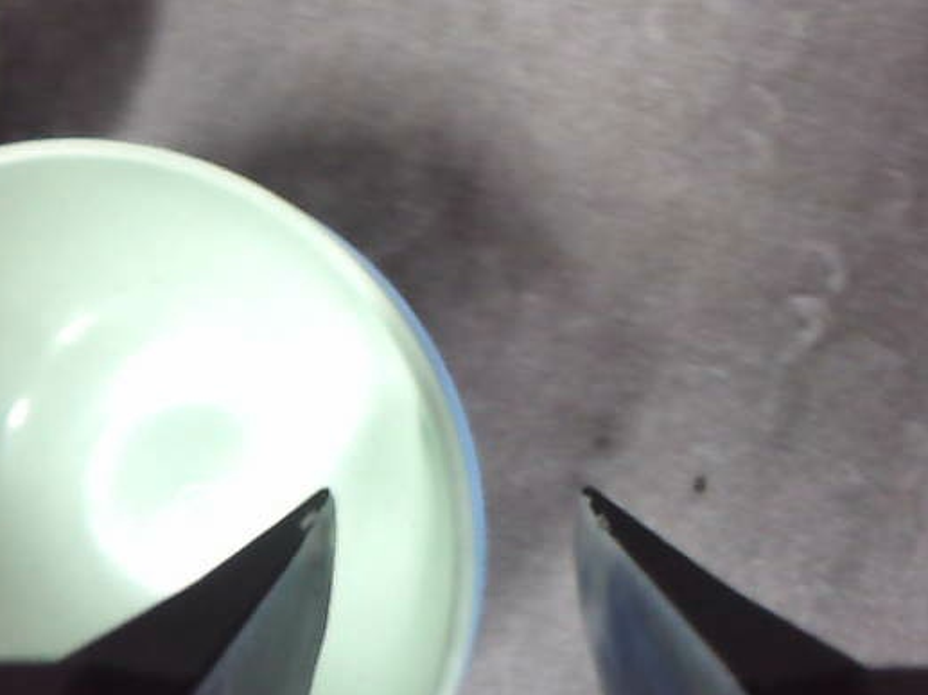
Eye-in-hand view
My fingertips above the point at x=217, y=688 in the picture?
yes
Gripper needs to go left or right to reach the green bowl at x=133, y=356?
left
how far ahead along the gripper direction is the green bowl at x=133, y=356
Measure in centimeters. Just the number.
6.3
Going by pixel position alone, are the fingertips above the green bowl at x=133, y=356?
no
